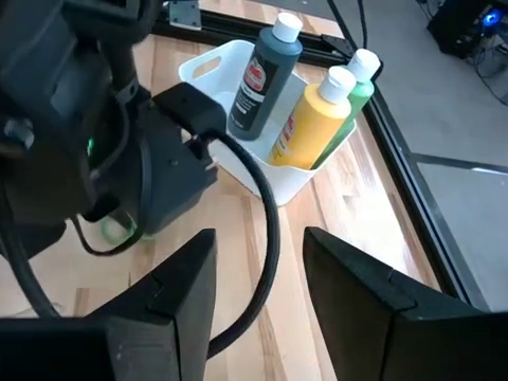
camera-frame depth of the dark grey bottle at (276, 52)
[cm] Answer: Roughly 35.8 cm from the viewpoint.
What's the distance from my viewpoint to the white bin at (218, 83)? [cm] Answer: That's 47.3 cm.
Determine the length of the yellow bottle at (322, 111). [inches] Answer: Approximately 4.1 in.
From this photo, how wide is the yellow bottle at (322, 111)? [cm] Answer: Probably around 4.4 cm.
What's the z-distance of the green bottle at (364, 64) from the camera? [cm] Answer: I'd estimate 34.2 cm.
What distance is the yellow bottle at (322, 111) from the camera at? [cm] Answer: I'd say 30.8 cm.
